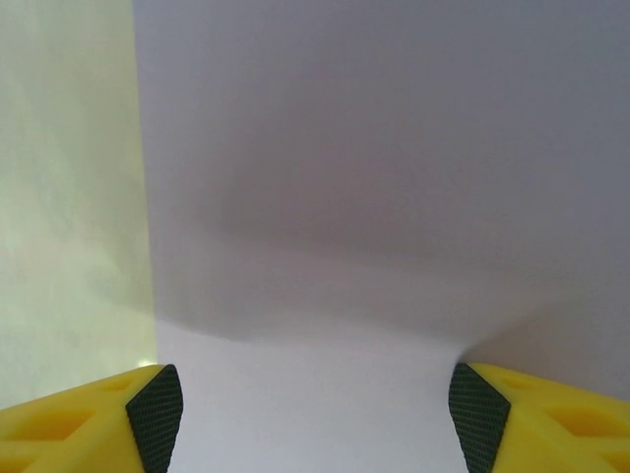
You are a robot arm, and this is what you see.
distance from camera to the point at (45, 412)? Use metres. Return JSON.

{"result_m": 0.070}

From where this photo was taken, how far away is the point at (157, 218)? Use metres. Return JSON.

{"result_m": 0.096}

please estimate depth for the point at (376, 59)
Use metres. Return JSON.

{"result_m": 0.071}

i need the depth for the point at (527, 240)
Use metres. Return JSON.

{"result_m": 0.076}

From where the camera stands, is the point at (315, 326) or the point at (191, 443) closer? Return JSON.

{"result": "point at (315, 326)"}

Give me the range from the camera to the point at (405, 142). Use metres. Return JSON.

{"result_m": 0.075}

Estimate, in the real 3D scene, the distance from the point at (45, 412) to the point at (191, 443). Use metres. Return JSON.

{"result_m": 0.068}

